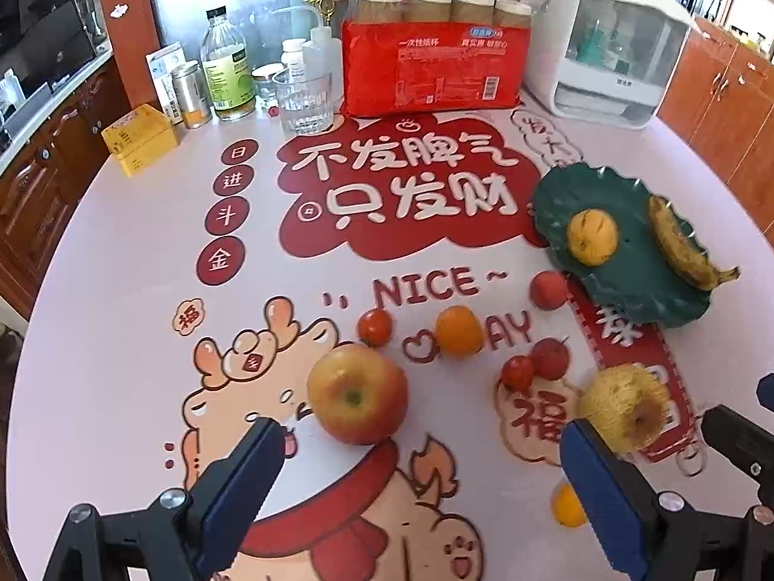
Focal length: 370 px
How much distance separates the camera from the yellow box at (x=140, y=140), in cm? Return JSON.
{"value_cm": 38}
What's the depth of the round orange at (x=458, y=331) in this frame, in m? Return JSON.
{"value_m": 0.27}
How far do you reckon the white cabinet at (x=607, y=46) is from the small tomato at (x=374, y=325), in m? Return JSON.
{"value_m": 0.56}
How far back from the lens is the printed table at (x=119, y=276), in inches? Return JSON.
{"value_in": 12}
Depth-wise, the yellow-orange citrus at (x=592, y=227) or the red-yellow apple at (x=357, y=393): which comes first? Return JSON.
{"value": "red-yellow apple"}
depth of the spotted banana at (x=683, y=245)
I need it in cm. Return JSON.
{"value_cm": 34}
